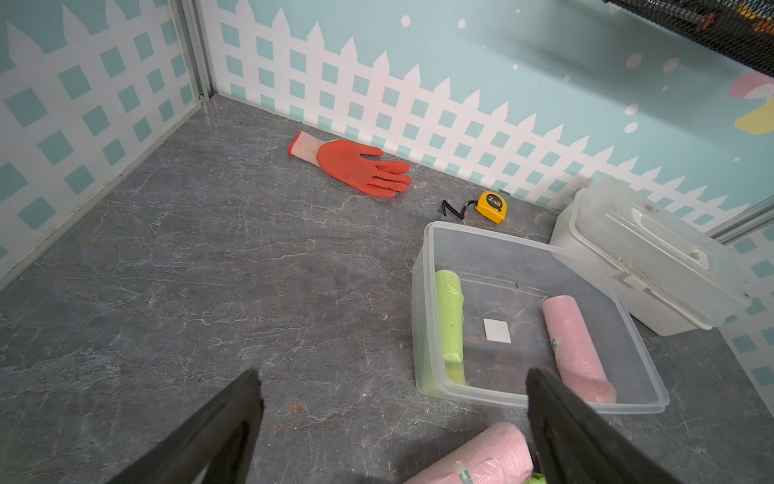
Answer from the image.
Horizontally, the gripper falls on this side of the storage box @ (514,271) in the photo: left
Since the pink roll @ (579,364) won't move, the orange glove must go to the right in the image to meet it.
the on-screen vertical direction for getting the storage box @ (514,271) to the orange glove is up
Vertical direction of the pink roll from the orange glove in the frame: down
